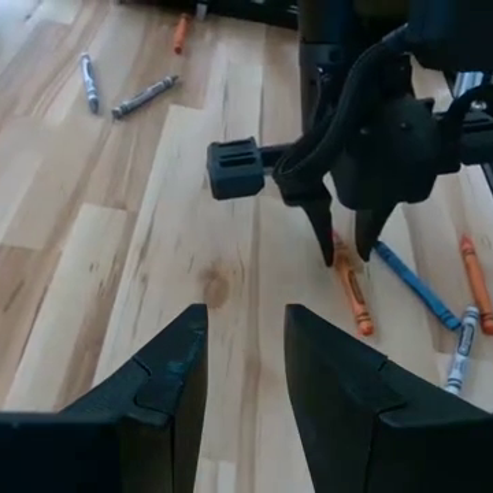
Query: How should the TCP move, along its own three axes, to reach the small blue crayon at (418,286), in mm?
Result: Right 144 mm; down 82 mm; forward 203 mm.
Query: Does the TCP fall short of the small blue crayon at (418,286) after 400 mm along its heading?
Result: Nope.
